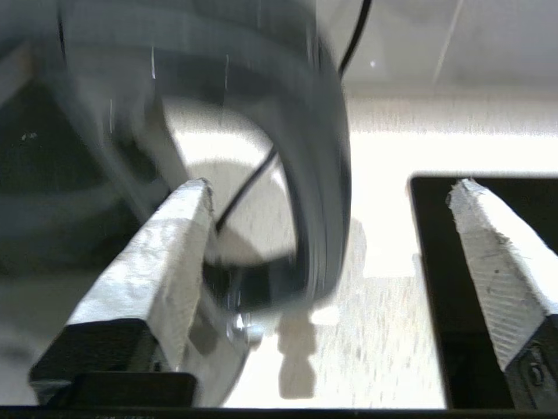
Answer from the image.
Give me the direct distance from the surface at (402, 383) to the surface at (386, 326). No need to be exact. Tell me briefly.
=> Just about 4 cm.
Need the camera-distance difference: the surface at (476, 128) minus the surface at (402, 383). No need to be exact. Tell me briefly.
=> Around 13 cm, I think.
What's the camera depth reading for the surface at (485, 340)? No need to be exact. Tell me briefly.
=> It's about 26 cm away.
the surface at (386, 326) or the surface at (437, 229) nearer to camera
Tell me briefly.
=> That would be the surface at (386, 326).
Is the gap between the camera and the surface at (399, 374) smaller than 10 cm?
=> no
